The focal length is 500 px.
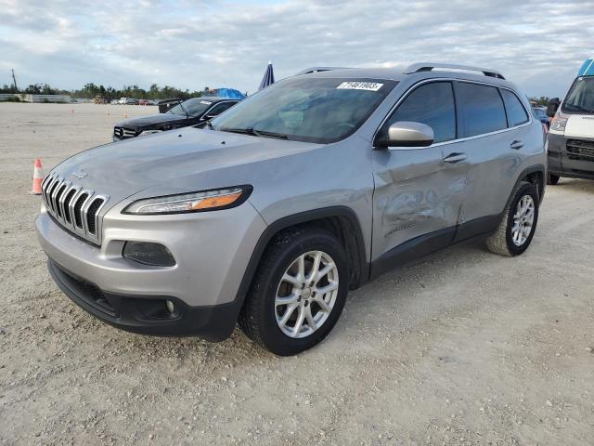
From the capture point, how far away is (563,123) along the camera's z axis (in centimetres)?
891

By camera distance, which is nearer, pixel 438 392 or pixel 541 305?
pixel 438 392

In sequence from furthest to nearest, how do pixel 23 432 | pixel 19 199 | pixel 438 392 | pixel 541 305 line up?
pixel 19 199 > pixel 541 305 > pixel 438 392 > pixel 23 432

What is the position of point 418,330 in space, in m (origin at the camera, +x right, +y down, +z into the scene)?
(0.84, 0.74, 3.49)

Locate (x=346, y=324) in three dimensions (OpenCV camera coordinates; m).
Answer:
(0.35, 0.71, 3.52)

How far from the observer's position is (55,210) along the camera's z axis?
304cm

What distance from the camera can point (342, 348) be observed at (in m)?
3.20

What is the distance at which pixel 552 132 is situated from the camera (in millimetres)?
9062

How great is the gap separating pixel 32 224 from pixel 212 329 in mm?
3799

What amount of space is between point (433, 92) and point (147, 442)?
3.08 m

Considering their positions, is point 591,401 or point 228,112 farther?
point 228,112

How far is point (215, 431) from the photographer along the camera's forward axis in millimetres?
2418

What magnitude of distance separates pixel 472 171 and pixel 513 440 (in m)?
2.28

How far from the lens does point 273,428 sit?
2.46 meters

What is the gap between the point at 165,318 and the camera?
2629 mm

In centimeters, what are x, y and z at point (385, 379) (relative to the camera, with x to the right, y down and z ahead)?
(51, 90, 289)

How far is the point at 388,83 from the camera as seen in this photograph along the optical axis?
3.63 m

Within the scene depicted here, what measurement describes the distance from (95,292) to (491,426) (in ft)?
7.21

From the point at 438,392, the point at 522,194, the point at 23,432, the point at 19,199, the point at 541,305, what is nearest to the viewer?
the point at 23,432

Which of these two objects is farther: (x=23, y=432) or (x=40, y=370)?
(x=40, y=370)

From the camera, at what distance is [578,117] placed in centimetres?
873

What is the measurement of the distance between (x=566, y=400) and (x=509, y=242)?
2388 mm

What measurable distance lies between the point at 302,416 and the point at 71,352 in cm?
146
